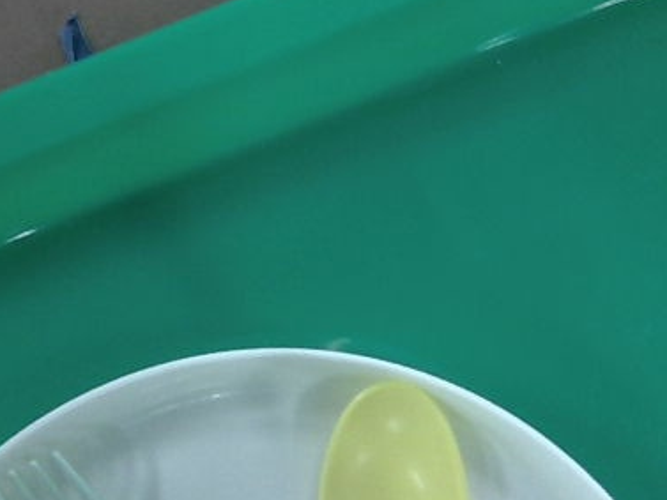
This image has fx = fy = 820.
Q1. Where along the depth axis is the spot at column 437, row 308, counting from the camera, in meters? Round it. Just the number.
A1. 0.20

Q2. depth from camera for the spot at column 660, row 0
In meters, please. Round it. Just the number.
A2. 0.20

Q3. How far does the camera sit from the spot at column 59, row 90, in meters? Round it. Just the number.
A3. 0.17

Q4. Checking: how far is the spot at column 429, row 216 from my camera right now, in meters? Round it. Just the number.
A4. 0.20

